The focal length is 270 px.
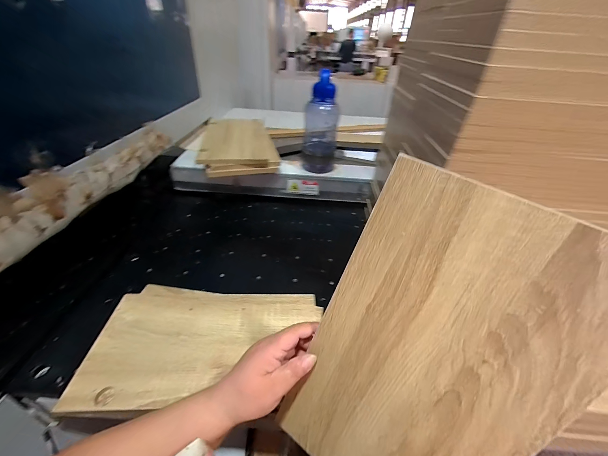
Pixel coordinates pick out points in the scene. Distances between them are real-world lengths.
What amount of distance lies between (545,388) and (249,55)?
2.319 meters

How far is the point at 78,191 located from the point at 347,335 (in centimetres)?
55.9

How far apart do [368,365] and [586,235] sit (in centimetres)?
20.5

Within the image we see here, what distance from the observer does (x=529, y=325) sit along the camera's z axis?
0.650 ft

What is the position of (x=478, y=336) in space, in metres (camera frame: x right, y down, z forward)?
(0.142, 0.089, 0.217)

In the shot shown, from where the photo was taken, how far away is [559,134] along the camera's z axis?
337mm

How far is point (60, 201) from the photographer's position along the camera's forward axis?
47.4 centimetres

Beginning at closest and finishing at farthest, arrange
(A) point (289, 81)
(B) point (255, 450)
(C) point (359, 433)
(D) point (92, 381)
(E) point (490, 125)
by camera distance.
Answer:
(C) point (359, 433), (E) point (490, 125), (D) point (92, 381), (B) point (255, 450), (A) point (289, 81)

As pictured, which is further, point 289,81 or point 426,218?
point 289,81

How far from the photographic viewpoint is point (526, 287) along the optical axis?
19.6 centimetres

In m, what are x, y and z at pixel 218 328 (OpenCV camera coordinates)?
(-0.151, 0.176, 0.470)

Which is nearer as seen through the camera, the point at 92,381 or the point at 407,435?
the point at 407,435

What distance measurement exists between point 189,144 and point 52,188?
563mm

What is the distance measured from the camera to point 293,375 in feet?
0.927

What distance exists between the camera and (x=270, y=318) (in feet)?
1.616

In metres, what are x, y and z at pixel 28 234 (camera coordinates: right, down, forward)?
(-0.437, 0.010, 0.424)

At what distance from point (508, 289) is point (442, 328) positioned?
0.061 m

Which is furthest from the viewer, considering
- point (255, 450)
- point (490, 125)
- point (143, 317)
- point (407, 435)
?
point (255, 450)

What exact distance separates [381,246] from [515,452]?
195mm

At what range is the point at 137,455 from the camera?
0.250 m

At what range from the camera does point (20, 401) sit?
42.4 centimetres

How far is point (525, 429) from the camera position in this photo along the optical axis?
0.210 metres

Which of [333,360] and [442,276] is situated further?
[333,360]
